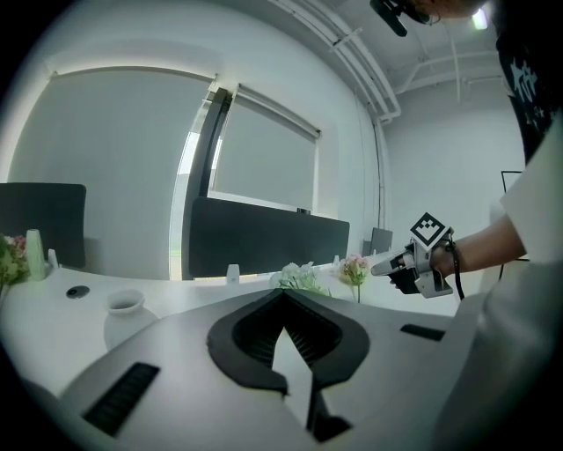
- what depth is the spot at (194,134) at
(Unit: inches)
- 20.6 in
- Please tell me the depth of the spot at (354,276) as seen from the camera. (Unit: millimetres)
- 431 mm
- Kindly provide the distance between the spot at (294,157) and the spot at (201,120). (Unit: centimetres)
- 60.5 cm
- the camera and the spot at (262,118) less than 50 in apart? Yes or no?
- yes
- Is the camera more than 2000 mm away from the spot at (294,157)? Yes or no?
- no
